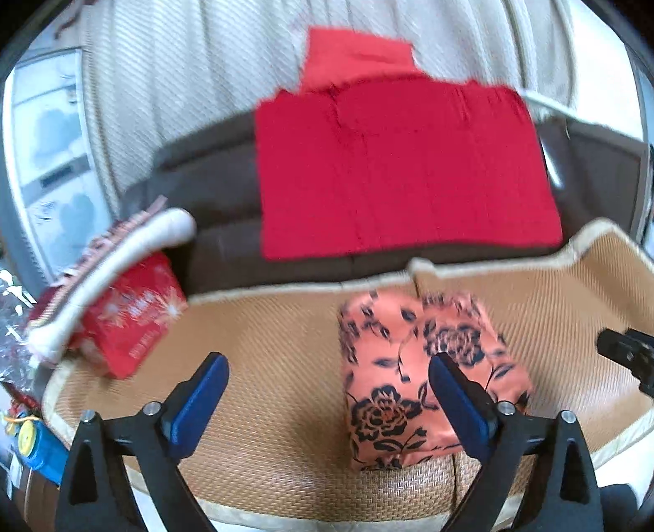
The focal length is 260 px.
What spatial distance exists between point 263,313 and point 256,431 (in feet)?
0.874

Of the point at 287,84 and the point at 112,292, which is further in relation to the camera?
the point at 287,84

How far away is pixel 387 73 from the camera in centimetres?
59.9

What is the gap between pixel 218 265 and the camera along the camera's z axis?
640mm

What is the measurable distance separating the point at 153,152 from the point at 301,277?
87.8 cm

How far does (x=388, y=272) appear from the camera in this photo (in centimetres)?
60.8

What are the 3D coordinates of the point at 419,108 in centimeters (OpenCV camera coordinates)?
(25.7, -44.7, 58.4)

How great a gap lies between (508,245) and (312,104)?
668 millimetres

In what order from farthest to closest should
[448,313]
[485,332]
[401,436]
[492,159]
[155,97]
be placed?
[155,97]
[492,159]
[448,313]
[485,332]
[401,436]

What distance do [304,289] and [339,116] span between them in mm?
480

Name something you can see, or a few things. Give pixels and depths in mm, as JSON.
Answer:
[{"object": "white roll", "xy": [120, 268], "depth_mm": 378}, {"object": "mat", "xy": [266, 372], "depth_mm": 377}, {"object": "floral cloth", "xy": [415, 372], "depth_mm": 276}, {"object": "red box", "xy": [133, 317], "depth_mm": 422}, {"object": "red garment", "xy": [403, 172], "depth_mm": 592}]

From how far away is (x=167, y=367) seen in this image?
404 millimetres

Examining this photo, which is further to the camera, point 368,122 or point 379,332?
point 368,122

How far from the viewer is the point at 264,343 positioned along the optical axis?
17.19 inches

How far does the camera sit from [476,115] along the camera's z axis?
0.559 meters

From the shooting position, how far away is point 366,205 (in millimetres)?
606

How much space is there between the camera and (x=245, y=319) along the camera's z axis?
50.8cm

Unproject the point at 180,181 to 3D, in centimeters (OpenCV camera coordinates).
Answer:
(-47.6, -28.4, 70.1)
